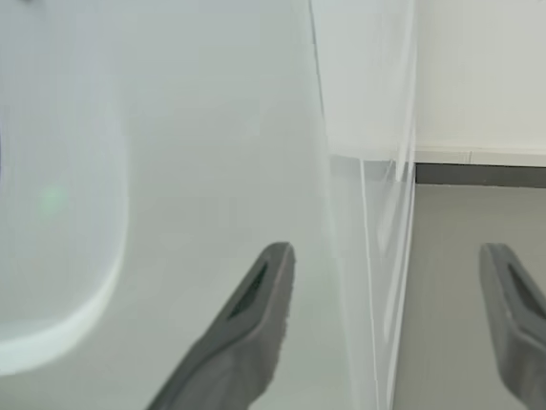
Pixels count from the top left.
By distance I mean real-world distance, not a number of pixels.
The estimated distance from point 338,0 to point 431,184 is 70.8 centimetres.
The direct distance between point 401,376 and point 447,175 works out to 40.5 centimetres.
Between point 338,0 and point 431,184, the greater distance from the camera belongs to point 431,184.
From the look of it, point 220,36 is 14.5 centimetres from the camera.
Seen from the camera, point 447,175 lies at a depth of 79.6 centimetres.
When point 53,165 and point 401,376 are compared by distance to the camera, the closer is point 53,165.
Relative to the camera, point 269,176 sits at a depth of 17.0 centimetres.
